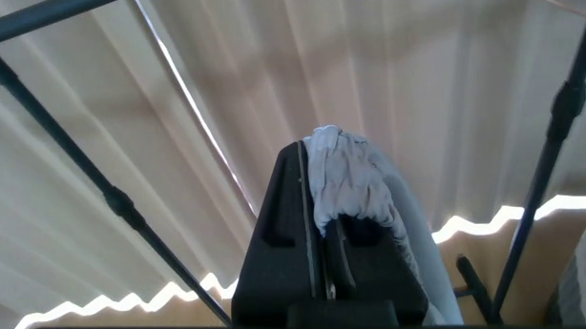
- Camera-wise, pixel (325, 65) or pixel (463, 178), which is closer?
- Pixel (325, 65) is nearer the lens.
- What distance separates pixel (29, 102) from the camera?
- 40.4 centimeters or so.
- So how far away from us is pixel (532, 20) in this picture?
- I'd estimate 70.2 centimeters.
- camera to pixel (169, 169) distance pls
- Approximately 90.2 centimeters.
- What depth would a depth sensor at the camera report for pixel (467, 307)?
- It's roughly 101.0 centimeters from the lens.
- Estimate the real-world distance between pixel (29, 102) and pixel (467, 307).
- About 121.4 centimeters, straight-line.
- Give the 3D distance separating pixel (532, 20) and pixel (325, 65).
- approx 46.0 centimeters
